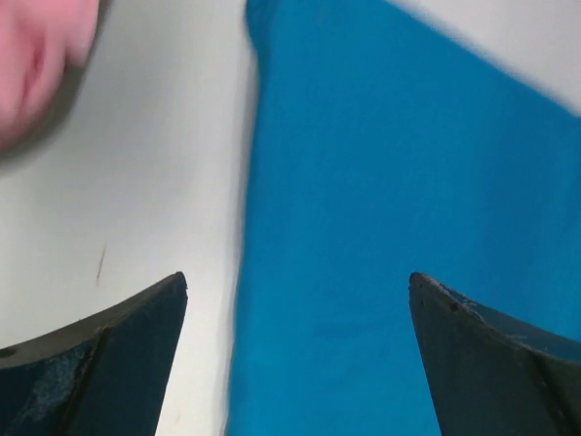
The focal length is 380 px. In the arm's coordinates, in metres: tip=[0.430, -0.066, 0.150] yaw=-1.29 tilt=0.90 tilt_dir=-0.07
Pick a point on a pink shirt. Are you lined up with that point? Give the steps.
Pink shirt: at (29, 68)
Going straight down, the gripper lands at: (222, 253)
Error right in the picture ~ -0.101 m
Error up in the picture ~ 0.095 m
Picture right, in the arm's axes = (cos(yaw), sin(yaw)) = (cos(-1.29), sin(-1.29)) = (0.277, -0.961)
Picture up, in the arm's axes = (-sin(yaw), cos(yaw)) = (0.961, 0.277)
Move = error right * picture right + error up * picture up = -0.101 * (0.277, -0.961) + 0.095 * (0.961, 0.277) = (0.063, 0.123) m
Target = tip + move = (0.430, -0.066) + (0.063, 0.123) = (0.493, 0.057) m
Distance to move = sqrt(0.063**2 + 0.123**2) = 0.138 m
Lined up (within 0.02 m)? 0.138 >= 0.02, so no
